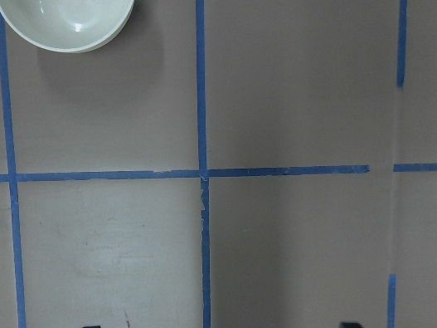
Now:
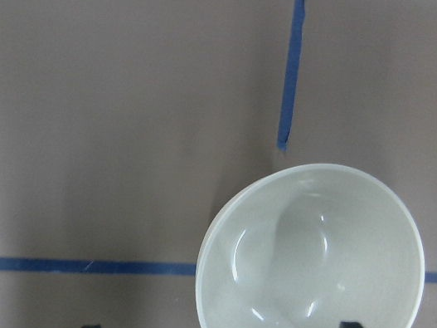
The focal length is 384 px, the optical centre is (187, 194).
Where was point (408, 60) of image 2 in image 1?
out of view
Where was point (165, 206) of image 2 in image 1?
[329, 132]
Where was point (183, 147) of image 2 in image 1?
[338, 96]
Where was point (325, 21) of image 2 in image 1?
[422, 7]
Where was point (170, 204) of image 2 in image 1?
[332, 131]
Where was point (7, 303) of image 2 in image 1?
[243, 195]
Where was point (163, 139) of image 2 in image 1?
[326, 92]
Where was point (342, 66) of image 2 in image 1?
[436, 33]
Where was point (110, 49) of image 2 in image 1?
[293, 44]
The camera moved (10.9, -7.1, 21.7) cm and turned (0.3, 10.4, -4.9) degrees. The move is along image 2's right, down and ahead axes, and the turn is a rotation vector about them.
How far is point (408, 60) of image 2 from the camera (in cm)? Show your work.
Same point in image 1: out of view, so can't triangulate
Depth by eye ≈ 30.4 cm
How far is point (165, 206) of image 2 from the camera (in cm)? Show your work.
Same point in image 1: (329, 132)
Lens distortion: small
With the camera's turn undone = (329, 132) rotated by (-0.3, -10.4, 4.9) degrees = (258, 146)
Disparity in x = 258 − 165 = 93 px
Pixels from centre = 258 − 187 = 71 px
Depth = (focal length × move right − pixels from centre × move ahead) ÷ disparity = (384 × 10.9 − 71 × 21.7) ÷ 93 = (4185.6 − 1540.7) ÷ 93 = 2644.9 ÷ 93 = 28.4 cm
